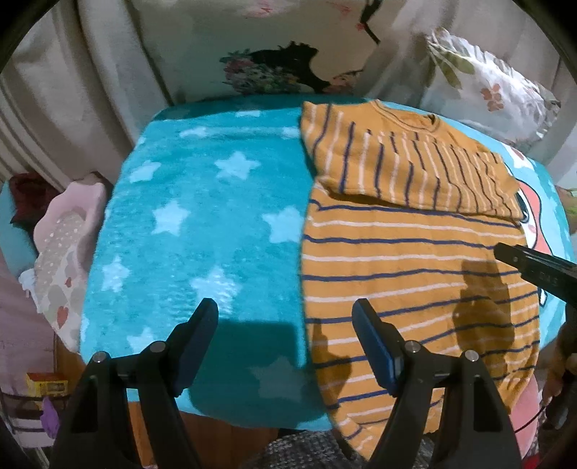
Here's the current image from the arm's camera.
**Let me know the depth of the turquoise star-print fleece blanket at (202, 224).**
25.8 cm

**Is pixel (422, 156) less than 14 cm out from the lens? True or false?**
false

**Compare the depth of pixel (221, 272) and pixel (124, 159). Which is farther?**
pixel (124, 159)

